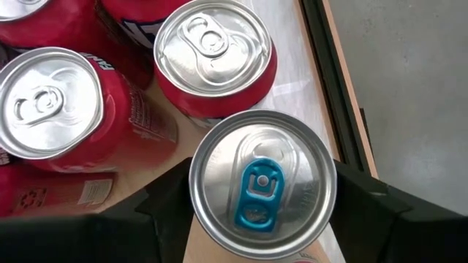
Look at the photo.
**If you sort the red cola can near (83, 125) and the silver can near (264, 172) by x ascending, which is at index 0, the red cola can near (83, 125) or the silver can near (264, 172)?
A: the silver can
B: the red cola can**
B

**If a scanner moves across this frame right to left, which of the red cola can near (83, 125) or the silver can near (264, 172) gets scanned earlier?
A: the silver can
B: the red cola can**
A

